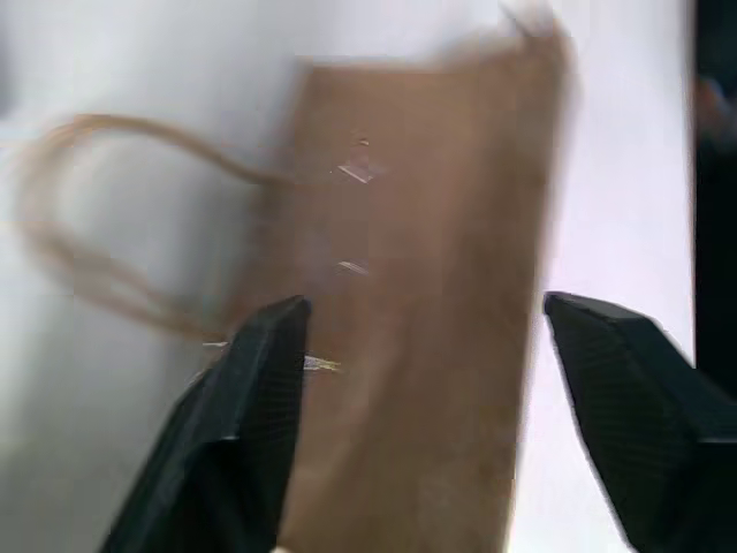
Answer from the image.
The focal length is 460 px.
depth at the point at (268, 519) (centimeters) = 7
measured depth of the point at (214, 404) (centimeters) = 6
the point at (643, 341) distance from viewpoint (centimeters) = 7
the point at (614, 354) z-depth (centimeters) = 7
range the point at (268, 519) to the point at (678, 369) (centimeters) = 6
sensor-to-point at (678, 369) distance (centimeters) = 7
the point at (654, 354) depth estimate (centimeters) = 7
